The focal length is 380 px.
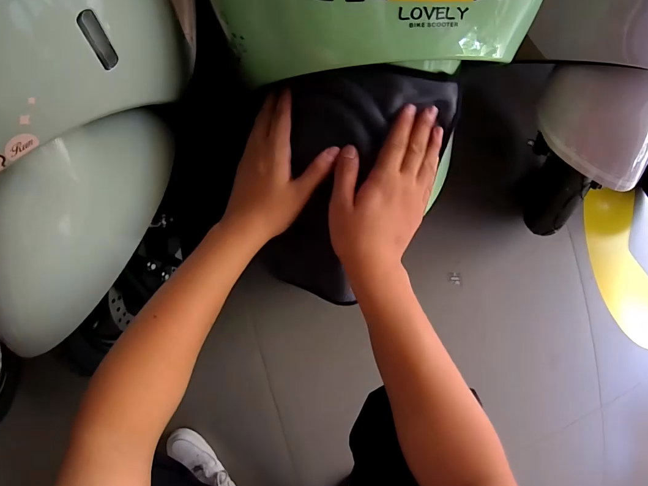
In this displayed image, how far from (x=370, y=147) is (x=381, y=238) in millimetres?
92

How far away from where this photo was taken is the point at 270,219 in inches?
14.71

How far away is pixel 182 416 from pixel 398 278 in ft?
2.010

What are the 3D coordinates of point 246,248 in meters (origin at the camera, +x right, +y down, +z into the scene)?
(-0.076, 0.004, 0.365)

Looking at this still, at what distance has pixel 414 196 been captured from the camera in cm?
37.5

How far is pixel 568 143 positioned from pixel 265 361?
700 mm

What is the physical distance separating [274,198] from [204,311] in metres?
0.128

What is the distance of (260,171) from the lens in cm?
37.9

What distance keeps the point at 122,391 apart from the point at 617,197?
4.400 ft

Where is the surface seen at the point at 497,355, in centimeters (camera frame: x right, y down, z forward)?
(41.4, 26.1, 80.1)

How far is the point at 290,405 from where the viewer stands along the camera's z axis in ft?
2.410

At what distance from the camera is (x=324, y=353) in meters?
0.753

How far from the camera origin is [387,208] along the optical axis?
353 mm

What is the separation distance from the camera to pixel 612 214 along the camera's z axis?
3.227ft

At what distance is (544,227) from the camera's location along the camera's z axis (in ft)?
2.247

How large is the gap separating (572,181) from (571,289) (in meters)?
0.385

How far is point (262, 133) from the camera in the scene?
1.307 ft

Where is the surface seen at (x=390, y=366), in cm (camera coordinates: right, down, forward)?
(6.4, 11.9, 34.7)
